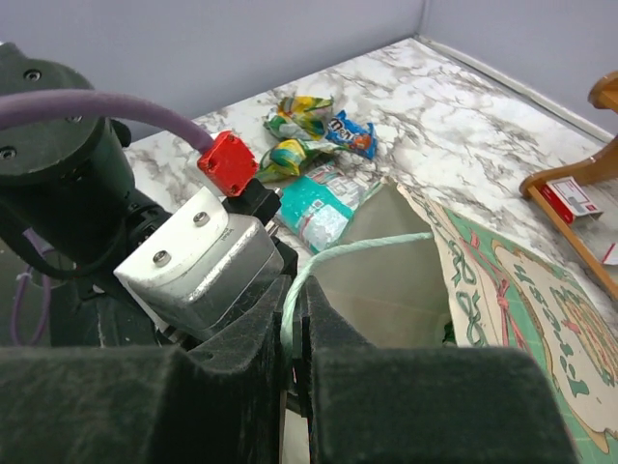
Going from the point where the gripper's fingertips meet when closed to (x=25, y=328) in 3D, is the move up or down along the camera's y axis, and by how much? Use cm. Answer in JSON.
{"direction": "down", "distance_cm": 10.7}

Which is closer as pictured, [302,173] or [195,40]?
[302,173]

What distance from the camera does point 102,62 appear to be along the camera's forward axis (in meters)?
0.67

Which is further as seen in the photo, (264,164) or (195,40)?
(195,40)

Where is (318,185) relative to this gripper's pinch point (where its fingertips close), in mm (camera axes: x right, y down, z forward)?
(17, -87, 391)

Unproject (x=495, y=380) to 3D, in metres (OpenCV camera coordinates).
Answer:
(0.016, 0.013, 0.033)

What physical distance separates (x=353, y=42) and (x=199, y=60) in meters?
0.35

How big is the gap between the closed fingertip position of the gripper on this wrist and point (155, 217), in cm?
10.4

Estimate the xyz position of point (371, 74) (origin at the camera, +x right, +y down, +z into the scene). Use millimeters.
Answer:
(127, -332, 792)

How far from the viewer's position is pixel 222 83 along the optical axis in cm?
78.4

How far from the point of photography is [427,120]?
67.4cm

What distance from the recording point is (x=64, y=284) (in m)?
0.54

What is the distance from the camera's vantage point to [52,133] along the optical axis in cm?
14.3

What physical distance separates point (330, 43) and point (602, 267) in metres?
0.67

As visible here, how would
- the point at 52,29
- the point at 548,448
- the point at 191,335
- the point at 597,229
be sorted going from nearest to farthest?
the point at 548,448 < the point at 191,335 < the point at 597,229 < the point at 52,29

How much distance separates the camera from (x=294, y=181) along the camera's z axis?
55.4 cm

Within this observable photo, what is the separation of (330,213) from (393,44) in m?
0.56

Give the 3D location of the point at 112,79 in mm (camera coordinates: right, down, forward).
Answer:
(-366, -284, 694)

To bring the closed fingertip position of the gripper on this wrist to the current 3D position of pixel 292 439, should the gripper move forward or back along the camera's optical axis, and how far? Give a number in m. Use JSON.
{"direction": "forward", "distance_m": 0.229}

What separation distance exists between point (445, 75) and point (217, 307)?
0.78 meters

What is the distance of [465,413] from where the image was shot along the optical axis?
31 millimetres

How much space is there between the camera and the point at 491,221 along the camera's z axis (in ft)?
1.70

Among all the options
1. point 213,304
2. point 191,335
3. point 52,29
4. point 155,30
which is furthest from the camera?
point 155,30

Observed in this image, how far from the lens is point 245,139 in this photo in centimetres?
70.4

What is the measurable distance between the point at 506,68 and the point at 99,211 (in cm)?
79.5

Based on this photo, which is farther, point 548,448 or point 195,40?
point 195,40

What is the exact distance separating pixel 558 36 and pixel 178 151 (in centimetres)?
68.4
